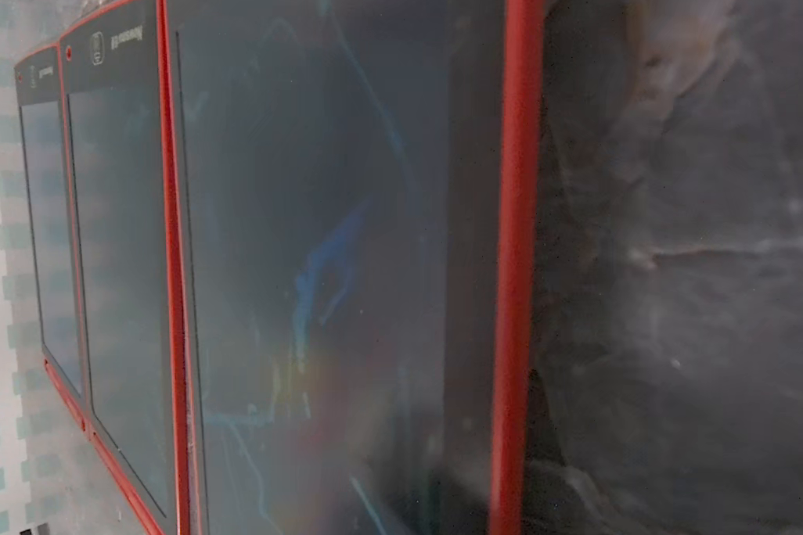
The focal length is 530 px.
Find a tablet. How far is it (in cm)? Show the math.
Pixel: (109, 48)
Endpoints: (108, 5), (148, 531)
Size in pixels = sqrt((148 - 108)^2 + (531 - 5)^2) = 528 px
Physical size: about 22.1 cm
Depth = focal length * physical size / size in pixels = 530 * 22.1 / 528 = 22.2 cm
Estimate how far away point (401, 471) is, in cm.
10.5
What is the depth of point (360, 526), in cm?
12.0
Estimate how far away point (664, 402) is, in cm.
7.2
